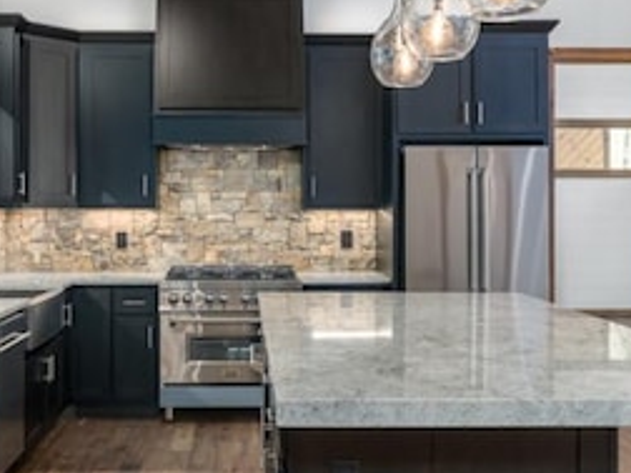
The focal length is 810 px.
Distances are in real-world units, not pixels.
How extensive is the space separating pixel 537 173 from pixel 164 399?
2669 mm

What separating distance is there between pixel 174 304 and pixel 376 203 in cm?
149

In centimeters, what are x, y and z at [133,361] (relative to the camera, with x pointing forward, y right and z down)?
(505, -114, 78)

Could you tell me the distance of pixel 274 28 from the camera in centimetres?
510

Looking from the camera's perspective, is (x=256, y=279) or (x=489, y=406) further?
(x=256, y=279)

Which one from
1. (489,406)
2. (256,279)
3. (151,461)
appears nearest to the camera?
(489,406)

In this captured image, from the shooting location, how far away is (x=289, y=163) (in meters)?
5.57

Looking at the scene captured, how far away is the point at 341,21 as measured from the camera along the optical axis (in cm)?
558

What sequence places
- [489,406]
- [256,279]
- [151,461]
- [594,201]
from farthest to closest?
1. [594,201]
2. [256,279]
3. [151,461]
4. [489,406]

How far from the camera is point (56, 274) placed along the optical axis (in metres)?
5.34

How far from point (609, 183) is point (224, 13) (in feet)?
17.9

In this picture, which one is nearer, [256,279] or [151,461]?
[151,461]

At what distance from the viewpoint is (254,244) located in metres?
5.58

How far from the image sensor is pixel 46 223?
542 cm

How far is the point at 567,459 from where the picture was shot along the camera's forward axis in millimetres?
2205

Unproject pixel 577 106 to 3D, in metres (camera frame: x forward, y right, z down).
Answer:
(8.89, 2.79, -1.41)

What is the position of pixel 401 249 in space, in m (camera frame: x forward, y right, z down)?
(5.02, 0.52, 0.07)

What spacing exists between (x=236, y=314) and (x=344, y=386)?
313 centimetres

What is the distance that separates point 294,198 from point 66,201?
152 cm

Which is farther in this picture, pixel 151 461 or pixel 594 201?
pixel 594 201

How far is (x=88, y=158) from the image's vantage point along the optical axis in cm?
521

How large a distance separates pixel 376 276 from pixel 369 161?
29.8 inches

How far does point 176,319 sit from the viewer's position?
4965mm
